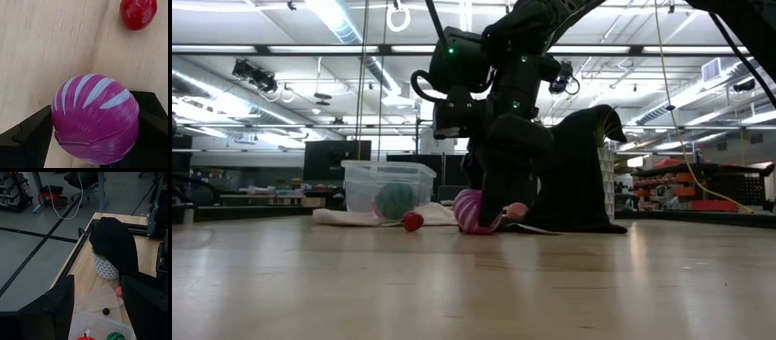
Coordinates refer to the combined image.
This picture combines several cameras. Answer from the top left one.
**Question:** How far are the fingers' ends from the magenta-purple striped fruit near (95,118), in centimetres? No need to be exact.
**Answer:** I estimate 3 centimetres.

